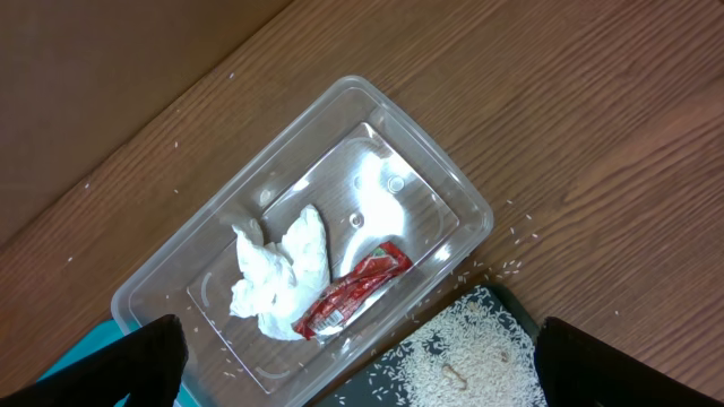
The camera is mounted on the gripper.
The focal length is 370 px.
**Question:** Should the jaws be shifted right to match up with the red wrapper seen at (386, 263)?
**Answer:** yes

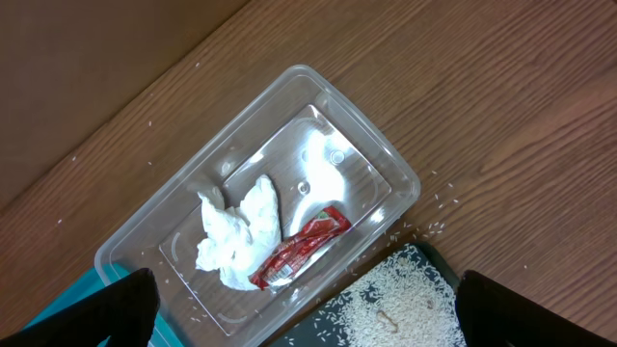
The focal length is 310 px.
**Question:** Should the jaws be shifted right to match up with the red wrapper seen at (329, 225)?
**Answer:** yes

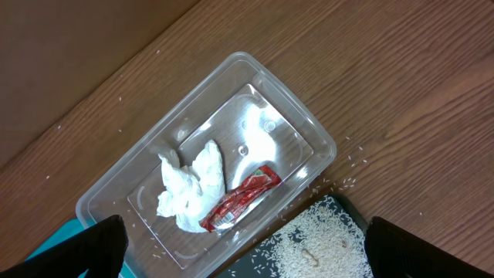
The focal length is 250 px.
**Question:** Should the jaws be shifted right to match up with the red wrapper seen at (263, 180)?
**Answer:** yes

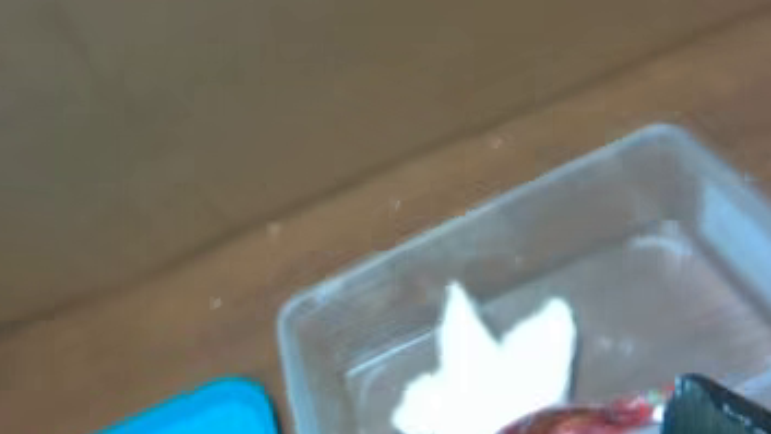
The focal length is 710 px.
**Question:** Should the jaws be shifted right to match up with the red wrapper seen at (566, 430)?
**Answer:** yes

